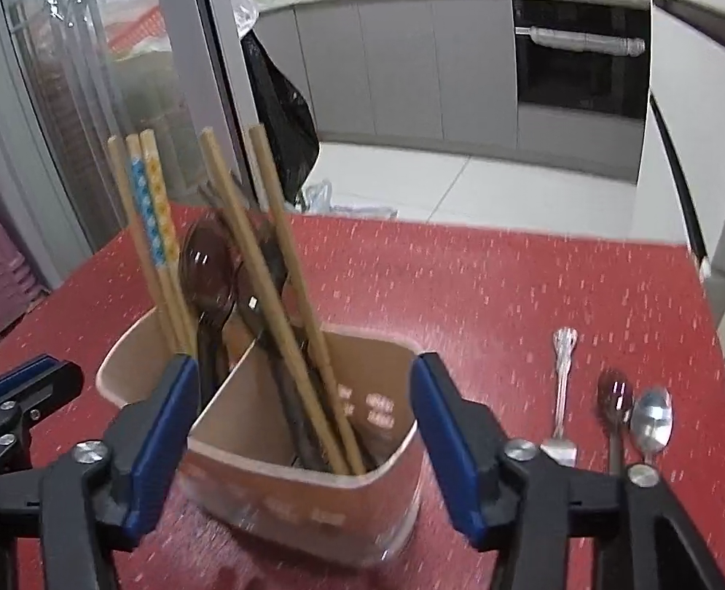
- the depth at the surface at (x=400, y=547) (meters)? Digits only.
= 0.240
- how far between the surface at (x=451, y=220) and the surface at (x=69, y=170)
I need it in meters. Digits only.
= 1.231
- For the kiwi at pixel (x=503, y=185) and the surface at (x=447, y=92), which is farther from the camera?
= Not in the image.
- So how far away from us is the divided holder at pixel (x=315, y=453) in this picture (meters)? Digits only.
= 0.213
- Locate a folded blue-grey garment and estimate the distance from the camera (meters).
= No folded blue-grey garment in view.
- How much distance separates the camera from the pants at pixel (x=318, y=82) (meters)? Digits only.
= Not in frame.
